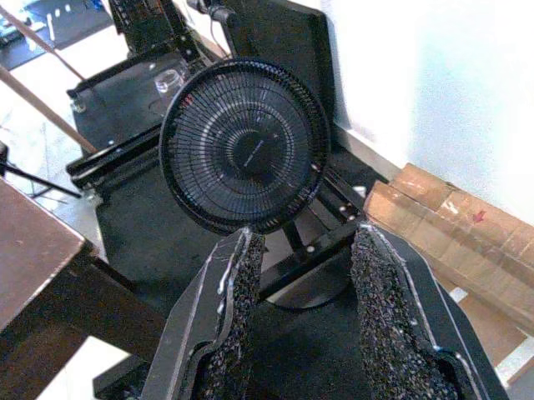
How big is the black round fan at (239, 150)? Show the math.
Real size ≈ 32.2 cm
Endpoints: (182, 205), (305, 88)
Apparent size = sqrt((305 - 182)^2 + (205 - 88)^2) = 170 px
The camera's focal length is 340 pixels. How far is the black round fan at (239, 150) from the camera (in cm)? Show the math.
Depth = focal length * real size / apparent size = 340 * 32.2 / 170 = 64.4 cm
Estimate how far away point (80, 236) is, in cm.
25.8
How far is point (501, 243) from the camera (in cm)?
65.4
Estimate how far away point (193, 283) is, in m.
0.083
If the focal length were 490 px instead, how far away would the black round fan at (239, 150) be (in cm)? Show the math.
Depth = focal length * real size / apparent size = 490 * 32.2 / 170 = 92.8 cm
